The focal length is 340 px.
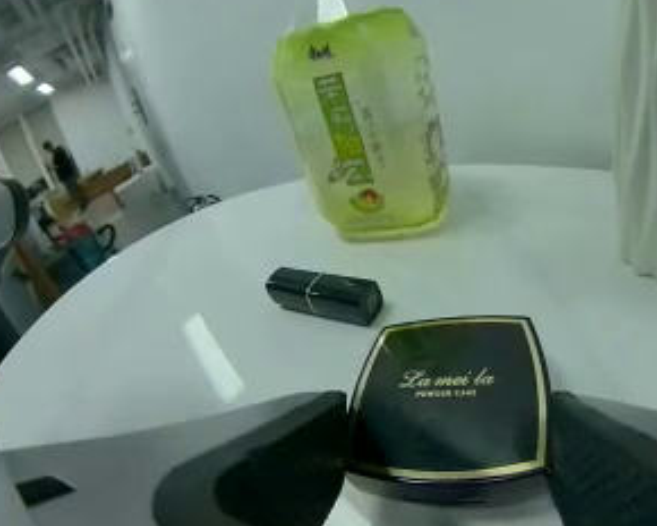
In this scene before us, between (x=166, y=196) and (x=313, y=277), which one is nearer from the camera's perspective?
(x=313, y=277)

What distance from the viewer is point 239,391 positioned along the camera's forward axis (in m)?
0.195

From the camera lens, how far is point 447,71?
0.327m

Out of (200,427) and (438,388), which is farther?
(438,388)

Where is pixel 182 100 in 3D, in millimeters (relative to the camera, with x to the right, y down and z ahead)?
(-690, -696, 1502)

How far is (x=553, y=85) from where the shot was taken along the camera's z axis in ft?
0.772

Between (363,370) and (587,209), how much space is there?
0.657 ft

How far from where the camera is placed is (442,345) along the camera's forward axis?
0.108m

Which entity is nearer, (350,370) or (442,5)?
(350,370)

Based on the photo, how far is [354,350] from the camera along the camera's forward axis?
185 millimetres

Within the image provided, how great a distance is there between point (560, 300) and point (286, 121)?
206 mm

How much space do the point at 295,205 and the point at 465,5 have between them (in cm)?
26.9

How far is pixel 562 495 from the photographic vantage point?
0.068m

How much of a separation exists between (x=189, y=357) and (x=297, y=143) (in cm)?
15.9

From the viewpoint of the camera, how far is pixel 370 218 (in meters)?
0.244

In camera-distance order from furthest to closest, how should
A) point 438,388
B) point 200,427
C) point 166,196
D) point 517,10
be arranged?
1. point 166,196
2. point 517,10
3. point 438,388
4. point 200,427

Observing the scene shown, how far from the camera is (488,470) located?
0.079 meters

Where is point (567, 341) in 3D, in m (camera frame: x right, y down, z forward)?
(0.107, 0.040, 0.132)

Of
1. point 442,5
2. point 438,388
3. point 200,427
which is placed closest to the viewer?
point 200,427

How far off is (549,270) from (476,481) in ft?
0.450

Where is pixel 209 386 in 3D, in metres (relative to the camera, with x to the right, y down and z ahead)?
(-0.072, 0.071, 0.207)

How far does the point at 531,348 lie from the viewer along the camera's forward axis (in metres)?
0.095

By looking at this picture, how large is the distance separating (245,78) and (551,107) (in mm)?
747
